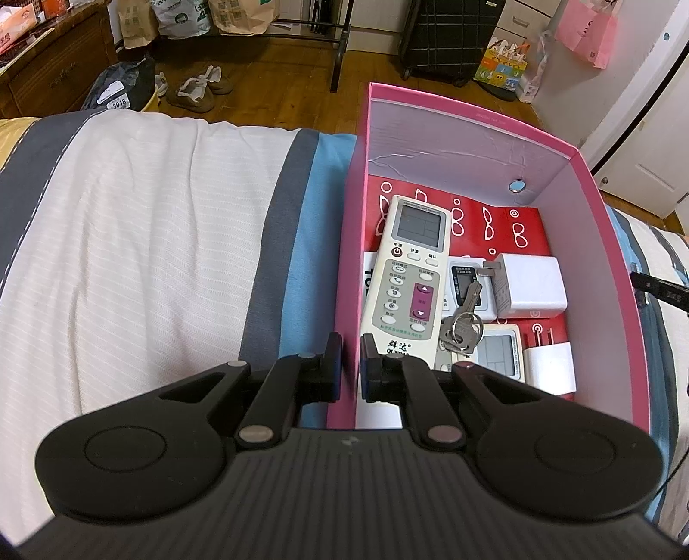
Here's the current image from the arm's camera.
Prompt: i need the depth for the pink box near (611,241)
(Unit: cm) Roughly is fine.
Response: It's roughly 19 cm from the lens.

Prompt: Tell me which of the surface at (119,443) and the big white remote near (409,280) is more distant from the lens.
Response: The big white remote near (409,280), it's more distant.

Prompt: Depth estimate for the white charger near (532,286), please. (Unit: cm) Roughly is fine.
Response: Roughly 22 cm from the viewpoint.

Prompt: What depth would a depth sensor at the camera report for the smaller plug near (550,364)? (Unit: cm) Roughly is fine.
Response: The depth is 20 cm.

Prompt: From the camera, how far is the surface at (593,234)? (Unit: cm) Roughly is fine.
Response: The surface at (593,234) sits about 21 cm away.

Prompt: What's the depth of the surface at (271,82) in this frame? (Unit: cm) Roughly is fine.
Response: It's about 106 cm away.

